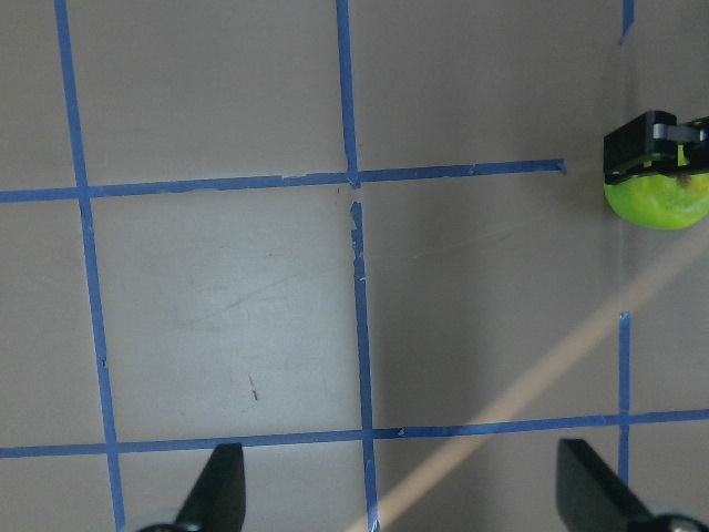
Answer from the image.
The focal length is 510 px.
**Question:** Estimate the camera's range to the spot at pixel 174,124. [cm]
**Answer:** The camera is 44.8 cm from the spot at pixel 174,124.

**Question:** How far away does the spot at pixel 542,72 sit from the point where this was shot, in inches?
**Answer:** Approximately 17.4 in.

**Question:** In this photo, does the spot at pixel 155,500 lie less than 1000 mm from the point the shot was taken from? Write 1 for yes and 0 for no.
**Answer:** 1

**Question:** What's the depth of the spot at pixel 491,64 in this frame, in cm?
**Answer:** It's about 44.2 cm away.

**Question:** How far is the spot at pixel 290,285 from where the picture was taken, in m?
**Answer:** The camera is 0.466 m from the spot at pixel 290,285.

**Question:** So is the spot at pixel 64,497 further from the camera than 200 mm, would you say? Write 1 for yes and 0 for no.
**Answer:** 1

